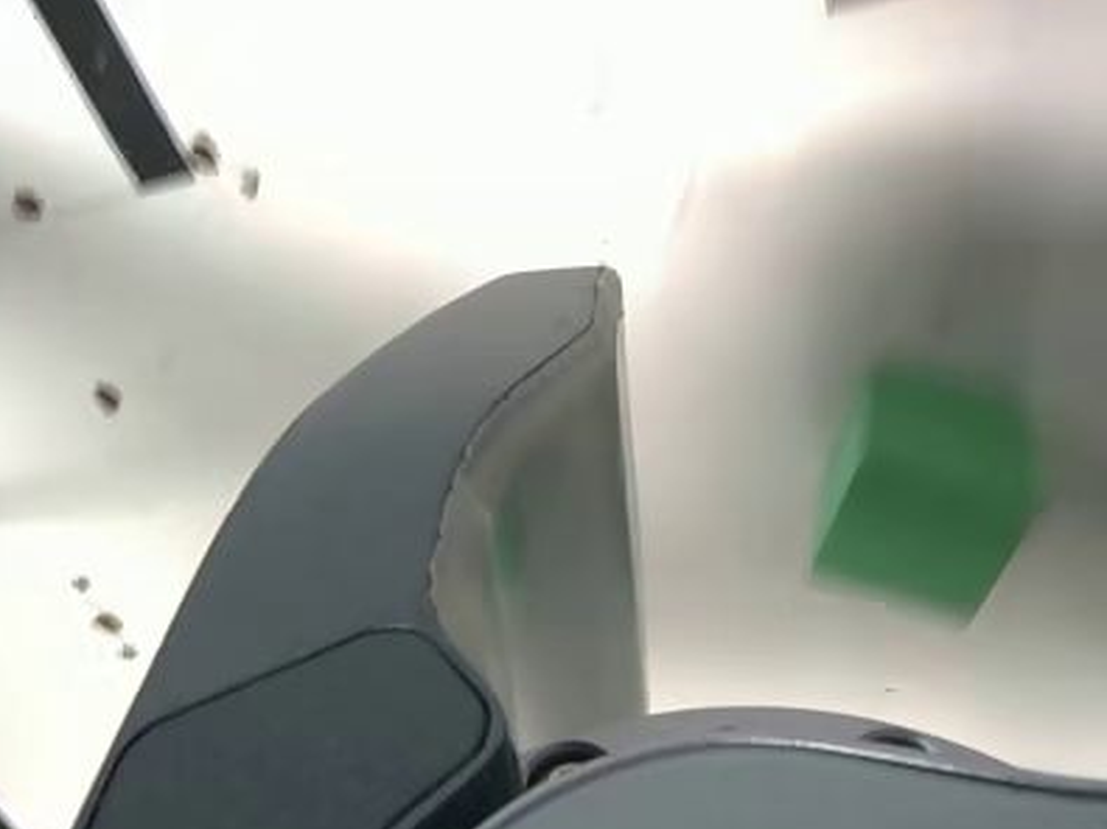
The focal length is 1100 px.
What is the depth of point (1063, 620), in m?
0.30
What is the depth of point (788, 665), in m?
0.34
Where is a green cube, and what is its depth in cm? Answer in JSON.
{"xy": [931, 497], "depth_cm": 24.1}
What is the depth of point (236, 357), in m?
0.32
